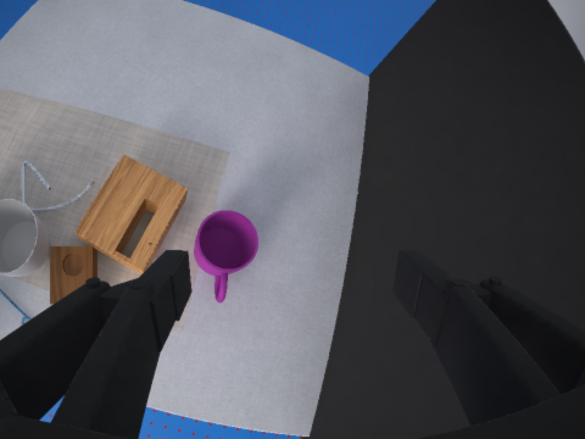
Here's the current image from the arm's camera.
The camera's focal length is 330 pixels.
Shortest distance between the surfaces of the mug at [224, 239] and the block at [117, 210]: 4.0 centimetres
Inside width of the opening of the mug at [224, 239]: 7.5 centimetres
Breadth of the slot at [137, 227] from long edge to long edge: 2.3 centimetres
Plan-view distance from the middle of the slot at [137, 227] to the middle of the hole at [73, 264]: 10.4 centimetres
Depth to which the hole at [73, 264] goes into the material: 0.6 centimetres
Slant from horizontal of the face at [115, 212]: 0 degrees
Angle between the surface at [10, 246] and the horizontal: 0 degrees
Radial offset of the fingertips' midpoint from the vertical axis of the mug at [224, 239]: 9.0 centimetres
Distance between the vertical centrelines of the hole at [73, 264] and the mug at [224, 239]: 21.2 centimetres
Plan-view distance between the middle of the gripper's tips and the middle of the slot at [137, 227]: 13.2 centimetres
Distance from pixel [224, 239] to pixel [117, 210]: 16.5 centimetres
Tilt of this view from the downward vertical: 28 degrees
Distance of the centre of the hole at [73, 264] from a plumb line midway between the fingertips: 18.2 centimetres
